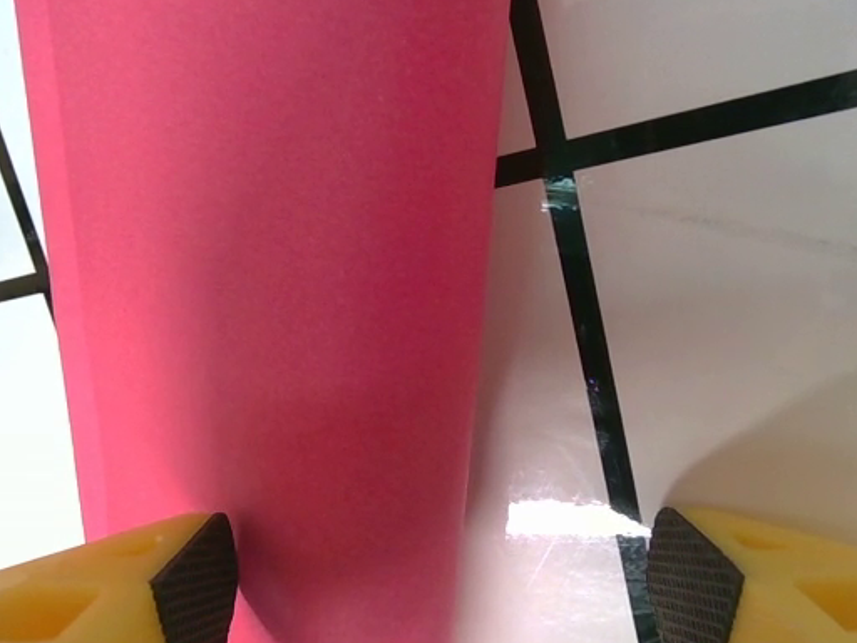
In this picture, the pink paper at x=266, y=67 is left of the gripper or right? Left!
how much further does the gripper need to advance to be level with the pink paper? Roughly 2.3 cm ahead of the tips.
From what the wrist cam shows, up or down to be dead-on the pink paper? Up, in its own frame.
